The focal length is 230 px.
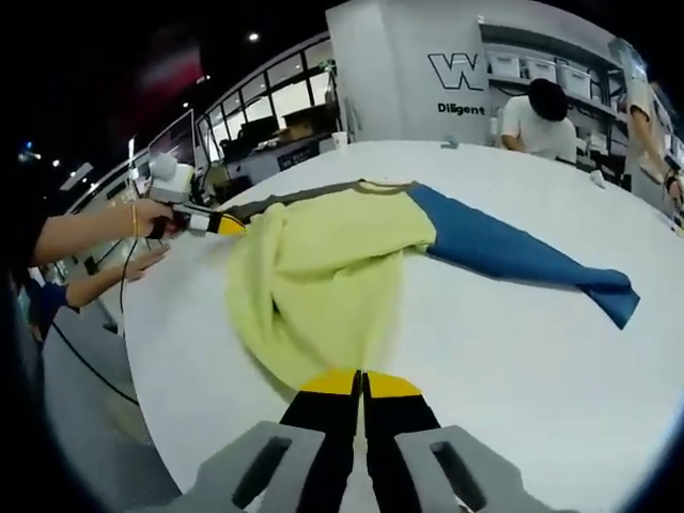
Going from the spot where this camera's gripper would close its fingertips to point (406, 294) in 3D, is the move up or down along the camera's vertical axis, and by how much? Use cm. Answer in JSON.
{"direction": "up", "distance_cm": 3.1}

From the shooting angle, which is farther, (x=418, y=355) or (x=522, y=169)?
(x=522, y=169)

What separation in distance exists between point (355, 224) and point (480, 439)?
0.294 meters

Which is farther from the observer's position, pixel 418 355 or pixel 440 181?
pixel 440 181

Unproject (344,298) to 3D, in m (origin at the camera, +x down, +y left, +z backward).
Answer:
(0.028, 0.009, -0.210)

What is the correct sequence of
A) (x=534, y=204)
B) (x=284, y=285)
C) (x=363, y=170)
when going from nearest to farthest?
1. (x=284, y=285)
2. (x=534, y=204)
3. (x=363, y=170)

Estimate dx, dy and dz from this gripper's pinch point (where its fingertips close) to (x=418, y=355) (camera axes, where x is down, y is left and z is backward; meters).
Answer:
(0.011, -0.038, -0.032)

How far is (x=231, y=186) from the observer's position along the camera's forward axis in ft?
7.269

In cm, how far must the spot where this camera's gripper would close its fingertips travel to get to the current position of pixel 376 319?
5.9

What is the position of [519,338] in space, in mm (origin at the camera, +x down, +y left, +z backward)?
(58, -139, -146)

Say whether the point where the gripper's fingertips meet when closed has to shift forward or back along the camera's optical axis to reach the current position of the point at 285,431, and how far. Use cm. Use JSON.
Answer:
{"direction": "back", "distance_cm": 7.2}

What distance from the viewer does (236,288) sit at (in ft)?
0.819

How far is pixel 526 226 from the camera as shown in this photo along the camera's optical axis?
266mm

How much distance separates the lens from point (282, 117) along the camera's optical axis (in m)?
3.385

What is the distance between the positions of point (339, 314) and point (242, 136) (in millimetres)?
3076

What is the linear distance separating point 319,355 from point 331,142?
105.64 inches

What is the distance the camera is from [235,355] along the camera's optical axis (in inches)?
7.23

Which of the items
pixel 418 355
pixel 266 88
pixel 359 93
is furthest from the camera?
pixel 266 88

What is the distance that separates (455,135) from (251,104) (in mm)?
4177

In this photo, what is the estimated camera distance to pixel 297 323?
0.611ft

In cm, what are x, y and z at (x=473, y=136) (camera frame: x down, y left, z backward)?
(-145.5, -131.2, -192.0)

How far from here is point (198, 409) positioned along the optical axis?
0.137 m

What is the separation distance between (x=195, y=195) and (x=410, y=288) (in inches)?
36.88

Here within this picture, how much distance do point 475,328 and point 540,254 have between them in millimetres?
149

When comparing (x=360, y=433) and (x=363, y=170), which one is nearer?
(x=360, y=433)

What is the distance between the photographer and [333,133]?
2318 millimetres

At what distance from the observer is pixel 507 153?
25.25 inches
